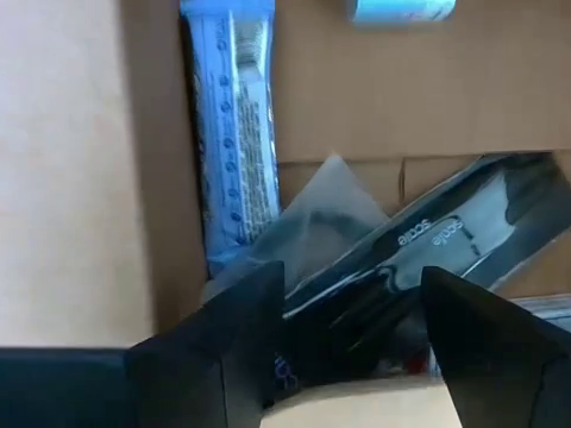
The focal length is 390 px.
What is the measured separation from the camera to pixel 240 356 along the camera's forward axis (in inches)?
2.55

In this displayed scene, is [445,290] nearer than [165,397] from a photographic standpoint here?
No

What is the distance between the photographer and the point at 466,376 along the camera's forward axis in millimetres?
74

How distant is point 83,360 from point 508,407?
63mm

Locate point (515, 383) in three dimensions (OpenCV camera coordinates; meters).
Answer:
(0.037, 0.027, 0.058)

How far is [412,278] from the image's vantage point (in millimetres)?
172

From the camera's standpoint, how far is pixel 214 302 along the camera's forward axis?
3.08 inches

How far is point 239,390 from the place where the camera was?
0.06 metres

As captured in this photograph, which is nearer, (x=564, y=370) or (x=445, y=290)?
(x=564, y=370)

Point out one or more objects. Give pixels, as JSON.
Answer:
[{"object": "black packet", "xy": [444, 257]}]

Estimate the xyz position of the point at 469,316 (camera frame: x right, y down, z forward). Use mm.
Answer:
(37, 21, 74)

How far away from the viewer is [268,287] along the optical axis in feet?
0.29

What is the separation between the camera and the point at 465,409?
7.6 cm

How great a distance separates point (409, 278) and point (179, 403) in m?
0.15

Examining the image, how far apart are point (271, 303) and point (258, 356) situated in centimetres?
1.4

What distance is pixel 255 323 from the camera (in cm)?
7.3
